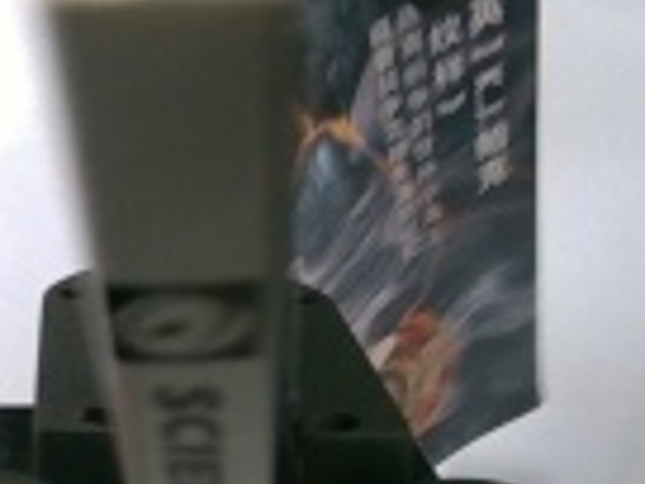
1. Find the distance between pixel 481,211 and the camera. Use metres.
0.239m
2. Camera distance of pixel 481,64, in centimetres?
22.1cm
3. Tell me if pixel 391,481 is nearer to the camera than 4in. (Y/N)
Y
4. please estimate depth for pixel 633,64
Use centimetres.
47.7cm
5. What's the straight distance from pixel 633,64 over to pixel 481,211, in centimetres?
26.4cm
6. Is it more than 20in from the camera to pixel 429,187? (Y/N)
N
